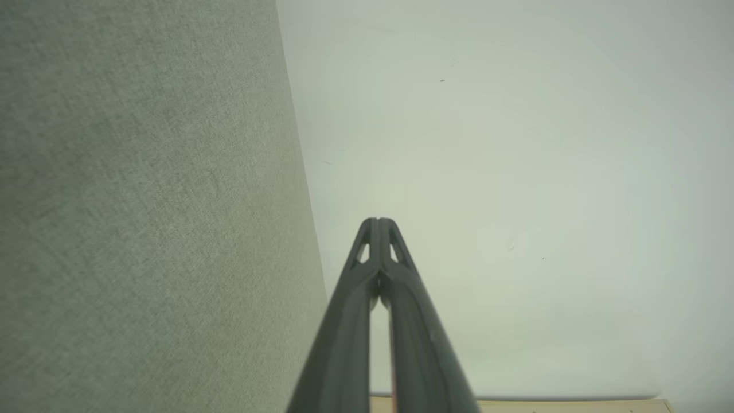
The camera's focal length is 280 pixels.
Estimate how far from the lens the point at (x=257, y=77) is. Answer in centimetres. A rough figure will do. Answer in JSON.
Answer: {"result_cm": 26}
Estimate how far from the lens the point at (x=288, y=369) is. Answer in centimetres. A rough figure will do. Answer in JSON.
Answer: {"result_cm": 38}
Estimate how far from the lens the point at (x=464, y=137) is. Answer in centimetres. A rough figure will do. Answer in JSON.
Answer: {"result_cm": 59}
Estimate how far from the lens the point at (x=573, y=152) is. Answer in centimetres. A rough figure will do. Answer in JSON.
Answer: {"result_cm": 58}
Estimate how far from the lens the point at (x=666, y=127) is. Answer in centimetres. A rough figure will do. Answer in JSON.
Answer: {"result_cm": 54}
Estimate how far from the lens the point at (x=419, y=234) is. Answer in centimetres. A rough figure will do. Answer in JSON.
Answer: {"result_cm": 74}
